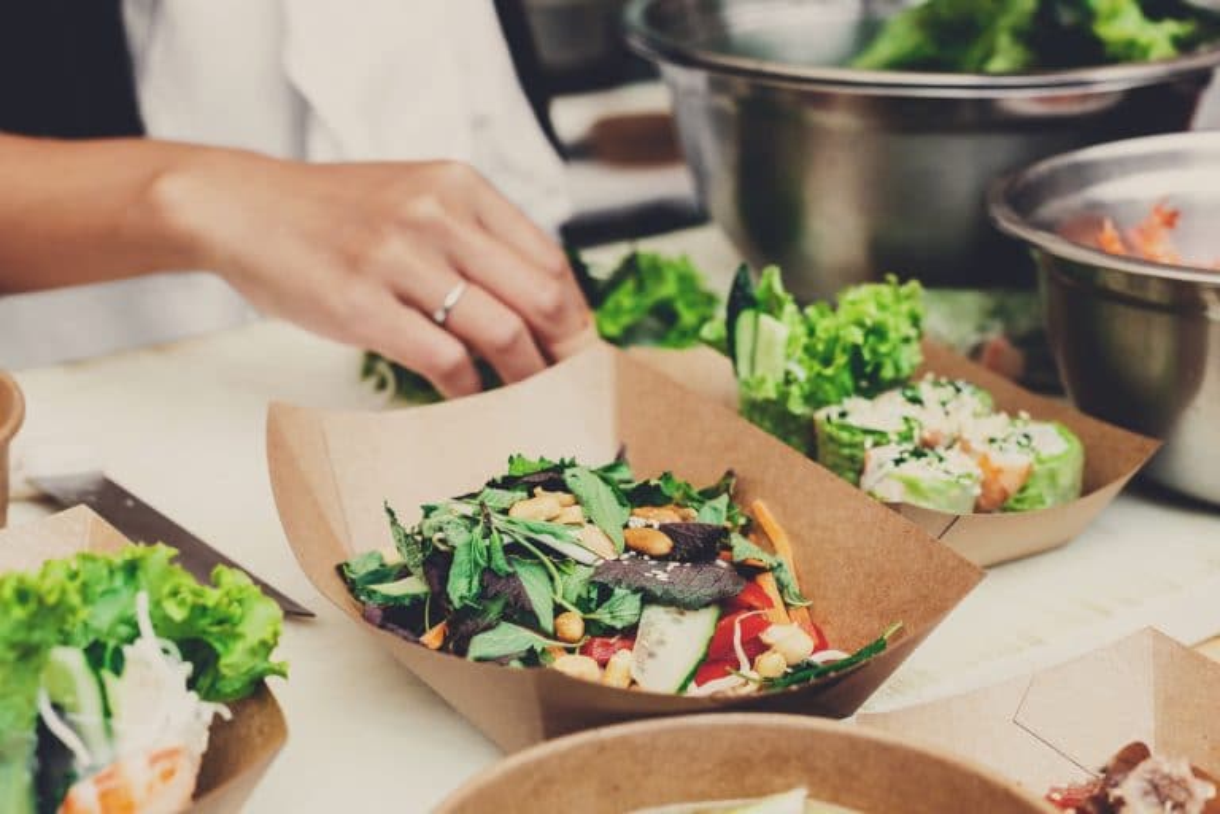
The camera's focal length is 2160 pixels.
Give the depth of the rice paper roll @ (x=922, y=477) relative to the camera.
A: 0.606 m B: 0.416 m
A: 0.606 m

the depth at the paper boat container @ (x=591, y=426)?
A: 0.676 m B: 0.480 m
A: 0.676 m

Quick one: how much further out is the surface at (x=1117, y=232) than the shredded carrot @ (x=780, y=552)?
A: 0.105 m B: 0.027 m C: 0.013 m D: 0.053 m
A: 0.105 m

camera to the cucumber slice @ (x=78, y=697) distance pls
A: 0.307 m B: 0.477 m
B: 0.477 m

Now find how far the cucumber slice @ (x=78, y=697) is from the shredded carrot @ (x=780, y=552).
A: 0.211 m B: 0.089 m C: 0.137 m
A: 0.211 m

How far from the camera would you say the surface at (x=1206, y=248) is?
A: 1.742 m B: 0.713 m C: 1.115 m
B: 0.713 m

